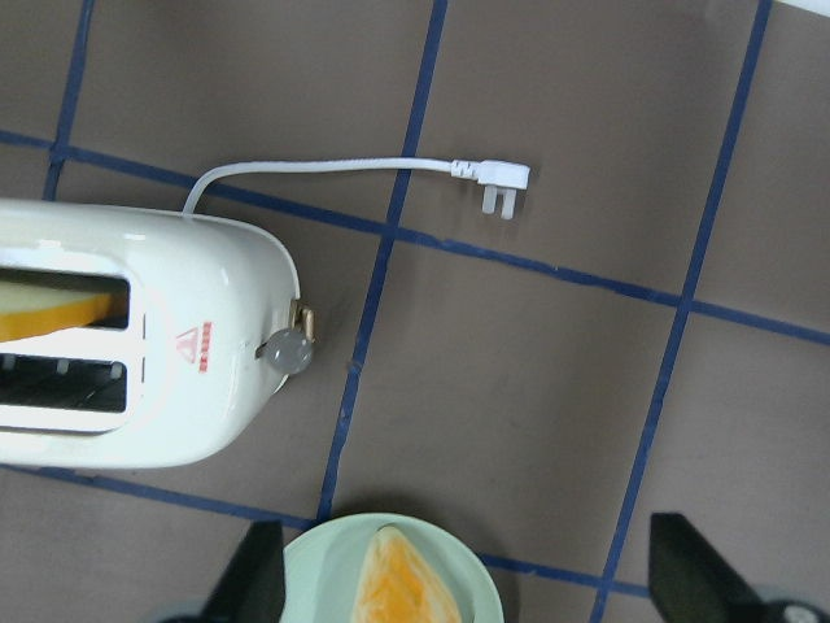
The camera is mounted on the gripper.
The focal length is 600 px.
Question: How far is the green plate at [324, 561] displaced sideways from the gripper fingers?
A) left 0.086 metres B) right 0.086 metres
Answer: A)

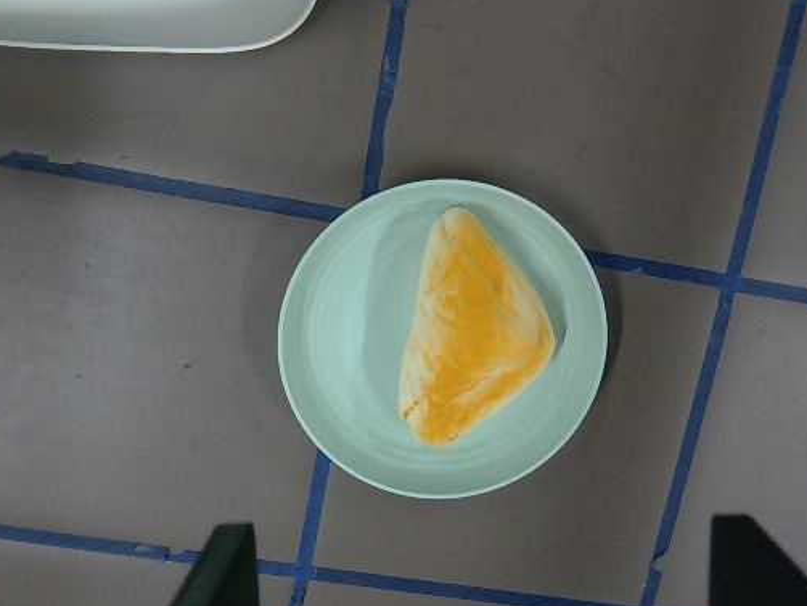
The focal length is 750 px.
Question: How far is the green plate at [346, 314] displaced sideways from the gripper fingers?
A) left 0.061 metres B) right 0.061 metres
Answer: A)

